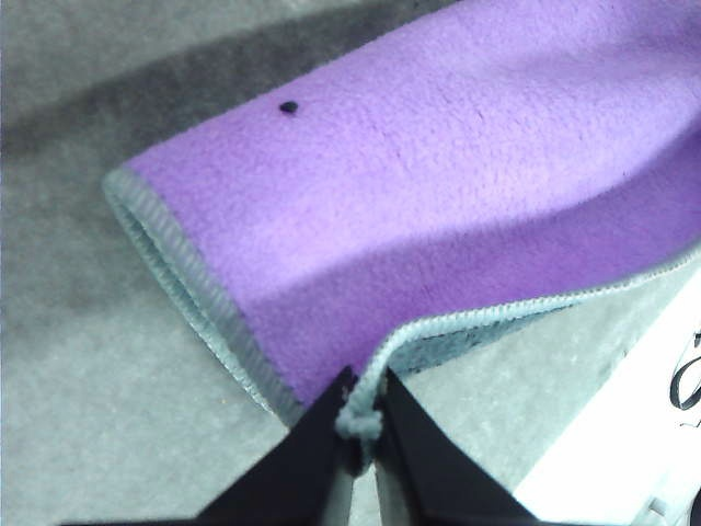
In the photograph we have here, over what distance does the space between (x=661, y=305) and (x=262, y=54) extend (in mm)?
362

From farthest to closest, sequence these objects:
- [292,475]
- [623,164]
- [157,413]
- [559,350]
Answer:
[559,350] → [623,164] → [157,413] → [292,475]

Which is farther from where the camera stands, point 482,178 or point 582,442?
point 582,442

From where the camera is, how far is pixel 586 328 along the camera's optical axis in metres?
0.321

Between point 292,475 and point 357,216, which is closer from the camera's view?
point 292,475

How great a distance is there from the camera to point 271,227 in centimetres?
12.9

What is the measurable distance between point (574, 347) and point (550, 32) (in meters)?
0.206

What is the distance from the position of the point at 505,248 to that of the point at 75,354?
13.6cm

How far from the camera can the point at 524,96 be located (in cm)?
16.6

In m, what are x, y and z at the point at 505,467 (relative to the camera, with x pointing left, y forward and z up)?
(-0.085, 0.303, -0.124)

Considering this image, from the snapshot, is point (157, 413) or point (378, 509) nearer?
point (157, 413)

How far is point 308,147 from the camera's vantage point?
137mm

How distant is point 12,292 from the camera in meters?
0.127

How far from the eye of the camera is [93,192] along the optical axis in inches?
5.20

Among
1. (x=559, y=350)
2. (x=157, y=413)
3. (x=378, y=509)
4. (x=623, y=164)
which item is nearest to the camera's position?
(x=157, y=413)

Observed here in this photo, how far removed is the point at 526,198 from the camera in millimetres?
172

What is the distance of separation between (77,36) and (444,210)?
10.9cm

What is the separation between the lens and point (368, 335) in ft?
0.454

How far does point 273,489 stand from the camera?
73mm

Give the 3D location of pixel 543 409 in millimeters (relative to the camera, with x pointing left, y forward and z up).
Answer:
(-112, 313, -92)

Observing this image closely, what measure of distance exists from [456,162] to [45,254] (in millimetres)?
118

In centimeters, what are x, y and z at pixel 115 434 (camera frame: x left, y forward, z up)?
(7.6, 15.2, -5.2)

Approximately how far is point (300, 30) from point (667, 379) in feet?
1.425
